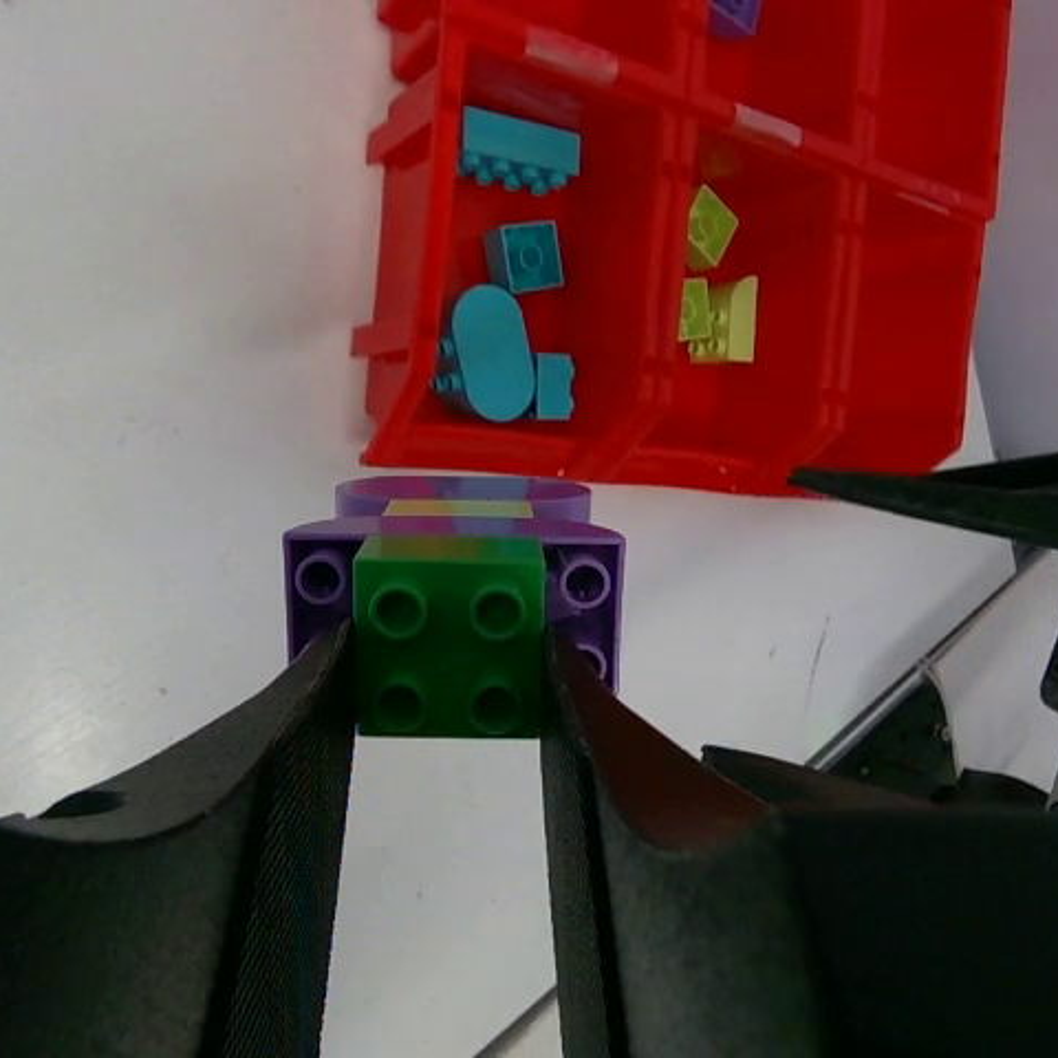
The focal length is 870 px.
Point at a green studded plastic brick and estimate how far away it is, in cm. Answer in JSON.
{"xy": [450, 607], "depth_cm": 13.9}
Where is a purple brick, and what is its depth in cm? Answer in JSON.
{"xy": [563, 501], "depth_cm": 19.3}
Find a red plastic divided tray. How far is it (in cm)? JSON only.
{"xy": [843, 126], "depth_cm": 43.5}
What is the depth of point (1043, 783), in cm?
74.2
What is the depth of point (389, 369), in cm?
38.2
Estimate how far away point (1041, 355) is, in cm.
63.8
